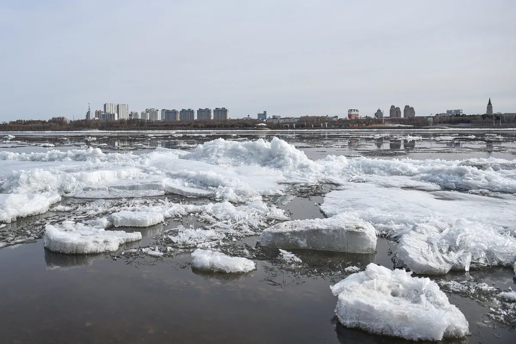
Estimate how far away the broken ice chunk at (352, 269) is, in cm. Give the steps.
Opposite edges: (344, 270), (359, 267)
True size ≈ 21.1 cm
Apparent size = sqrt((359 - 344)^2 + (270 - 267)^2) = 15 px
Focal length ≈ 370 px
Distance from the camera = focal length * true size / apparent size = 370 * 21.1 / 15 = 520.5 cm
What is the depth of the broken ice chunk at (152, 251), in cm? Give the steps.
Opposite edges: (141, 250), (163, 253)
True size ≈ 32.7 cm
Apparent size = sqrt((163 - 141)^2 + (253 - 250)^2) = 22 px
Distance from the camera = focal length * true size / apparent size = 370 * 32.7 / 22 = 550.0 cm
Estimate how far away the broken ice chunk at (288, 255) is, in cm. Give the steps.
Opposite edges: (279, 254), (302, 261)
True size ≈ 34.7 cm
Apparent size = sqrt((302 - 279)^2 + (261 - 254)^2) = 24 px
Distance from the camera = focal length * true size / apparent size = 370 * 34.7 / 24 = 535.0 cm
